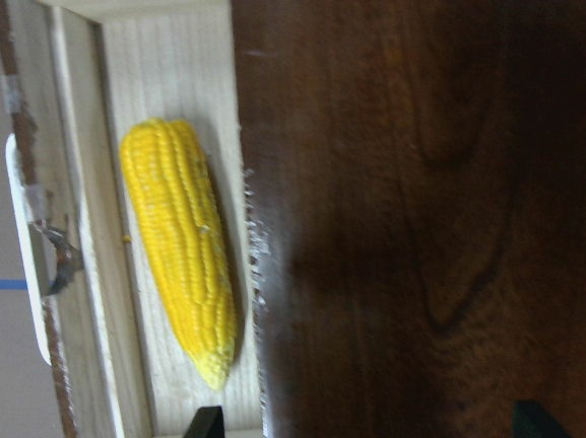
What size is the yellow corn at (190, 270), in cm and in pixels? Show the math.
Actual span ≈ 18.5 cm
Edge pixels: (152, 118), (220, 389)
Span in the image = √((220 - 152)² + (389 - 118)²) = 279 px
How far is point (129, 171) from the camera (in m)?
0.28
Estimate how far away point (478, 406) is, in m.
0.18
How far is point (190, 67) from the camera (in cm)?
30.3
